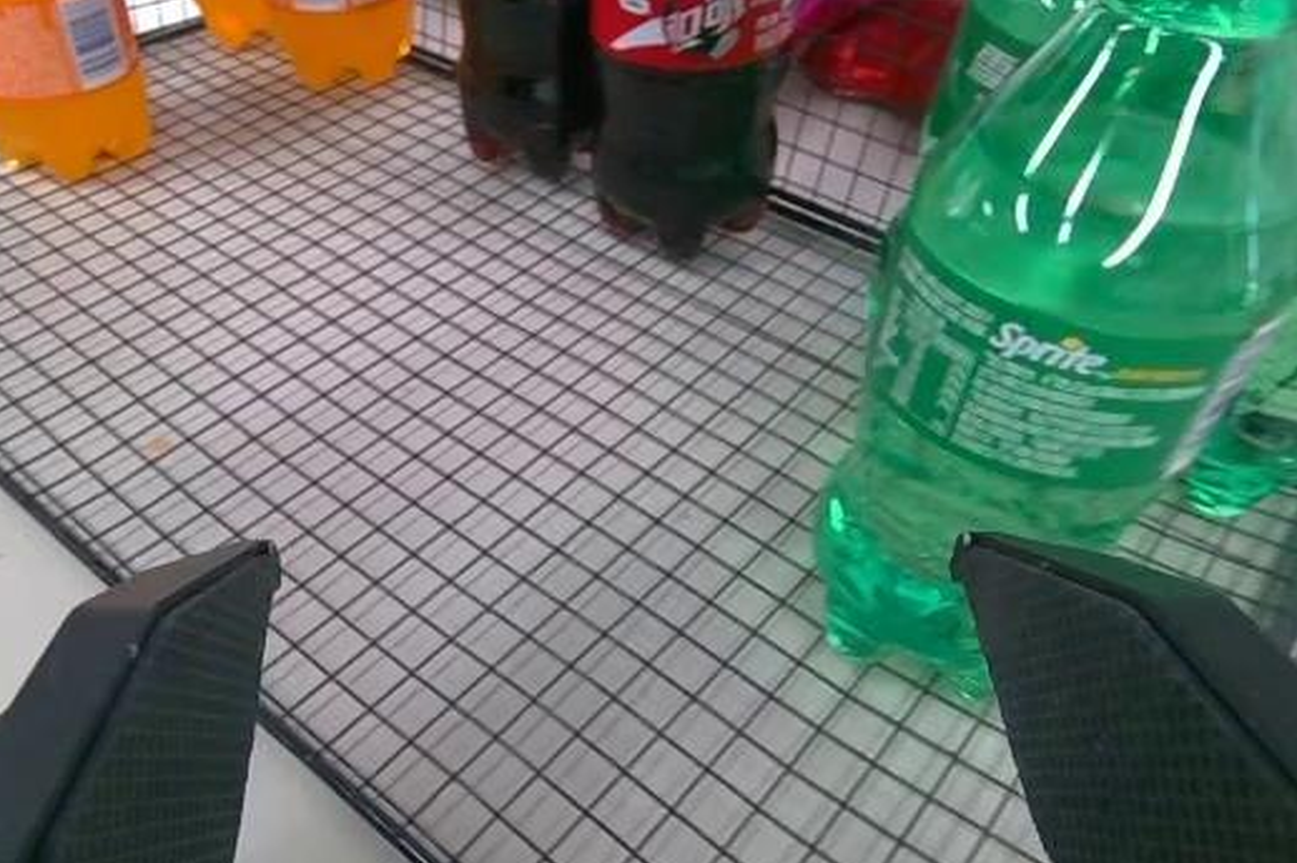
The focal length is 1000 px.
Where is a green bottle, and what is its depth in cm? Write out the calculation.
Position in the image: (1067, 317)
Edges: (902, 214), (1260, 351)
Size in the image = sqrt((1260 - 902)**2 + (351 - 214)**2) = 383 px
Physical size ~ 6.0 cm
Distance = focal length * physical size / size in the image = 1000 * 6.0 / 383 = 15.7 cm
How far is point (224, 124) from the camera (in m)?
0.399
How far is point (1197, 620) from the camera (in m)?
0.075
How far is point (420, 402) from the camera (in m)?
0.286
